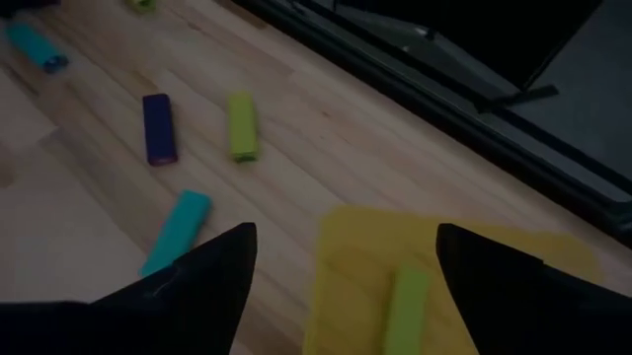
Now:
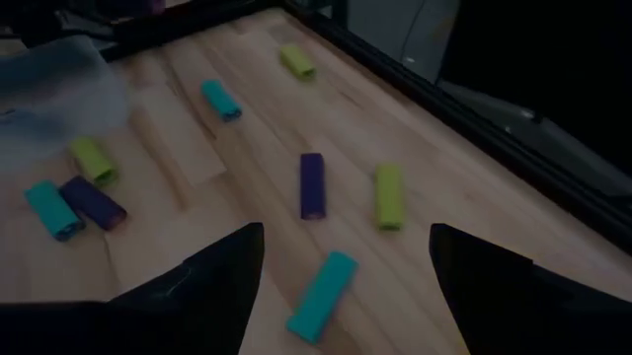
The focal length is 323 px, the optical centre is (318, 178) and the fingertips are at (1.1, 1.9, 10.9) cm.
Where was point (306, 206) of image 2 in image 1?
[154, 152]
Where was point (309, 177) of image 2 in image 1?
[155, 121]
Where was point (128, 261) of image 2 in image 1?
out of view
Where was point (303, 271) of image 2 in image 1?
[157, 217]
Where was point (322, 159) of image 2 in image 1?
[168, 99]
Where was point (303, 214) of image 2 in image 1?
[151, 160]
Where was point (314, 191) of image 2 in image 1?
[163, 135]
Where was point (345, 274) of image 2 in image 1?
[199, 211]
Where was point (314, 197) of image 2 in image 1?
[163, 142]
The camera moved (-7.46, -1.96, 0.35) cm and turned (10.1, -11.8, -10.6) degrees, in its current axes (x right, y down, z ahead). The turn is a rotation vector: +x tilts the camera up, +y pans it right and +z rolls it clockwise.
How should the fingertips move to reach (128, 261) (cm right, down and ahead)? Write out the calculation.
In image 1: out of view, so can't triangulate
Depth by eye ≈ 29.3 cm
Right of the camera ≈ -17.4 cm
Down from the camera ≈ 7.7 cm
From the fingertips = (right, down, depth) - fingertips = (-17.4, 7.7, 29.3) - (1.1, 1.9, 10.9) = (-18.5, 5.8, 18.4) cm
Between the fingers? no
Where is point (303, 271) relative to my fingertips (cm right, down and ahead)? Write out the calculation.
In image 1: (157, 217)
Lens distortion: small
Without the rotation = (157, 217) rotated by (-10.1, 11.8, 10.6) degrees = (221, 248)
Parallax in x = 221 - 303 = -82 px
Pixels from centre = 221 - 318 = -97 px
Depth = (focal length · move right - pixels from centre · move ahead) / parallax = (323 · (-7.46) - (-97) · 0.35) / (-82) = (-2409.58 - (-33.95)) / (-82) = -2375.63 / (-82) = 29.0 cm
Right of the camera = (x - centre x) · depth / focal length = (303 - 318) · 29.0 / 323 = -1.3 cm
Down from the camera = (y - centre y) · depth / focal length = (271 - 178) · 29.0 / 323 = 8.3 cm
From the fingertips = (right, down, depth) - fingertips = (-1.3, 8.3, 29.0) - (1.1, 1.9, 10.9) = (-2.4, 6.4, 18.1) cm
Between the fingers? no
